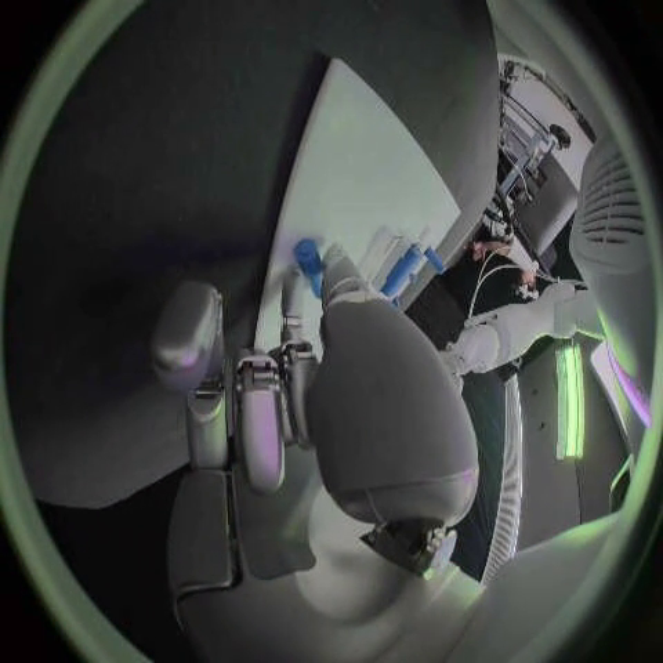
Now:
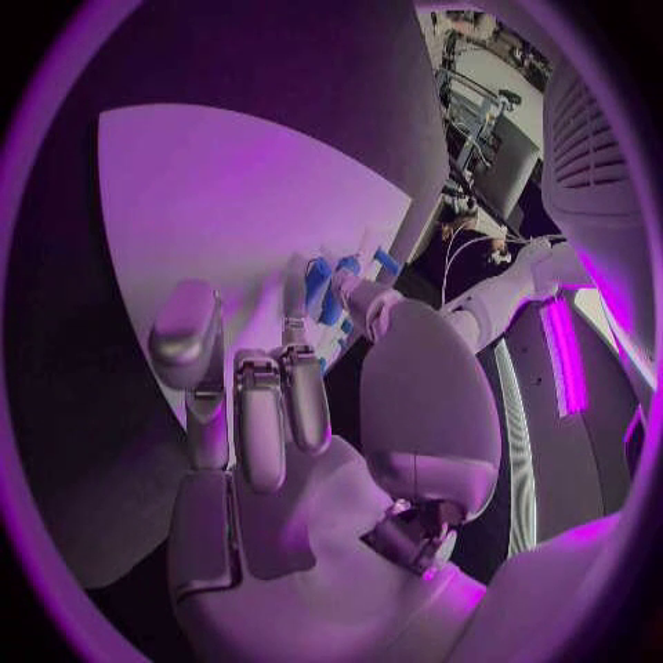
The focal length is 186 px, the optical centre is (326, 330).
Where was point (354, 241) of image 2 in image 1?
[417, 230]
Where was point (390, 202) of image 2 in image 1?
[444, 206]
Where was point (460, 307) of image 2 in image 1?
[485, 322]
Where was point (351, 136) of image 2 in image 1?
[440, 148]
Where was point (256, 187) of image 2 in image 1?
[385, 161]
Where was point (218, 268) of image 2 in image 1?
[345, 208]
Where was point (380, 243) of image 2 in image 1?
[432, 241]
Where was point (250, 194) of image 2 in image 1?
[381, 164]
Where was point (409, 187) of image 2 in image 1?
[462, 198]
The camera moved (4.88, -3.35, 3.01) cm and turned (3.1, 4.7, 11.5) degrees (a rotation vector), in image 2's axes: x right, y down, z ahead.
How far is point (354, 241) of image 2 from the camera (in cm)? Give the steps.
Match in image 1: (417, 230)
Lens distortion: too large to triangulate
Estimated depth ~ 20.1 cm
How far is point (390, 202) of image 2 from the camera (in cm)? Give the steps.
Match in image 1: (444, 206)
Lens distortion: too large to triangulate
Estimated depth ~ 22.3 cm
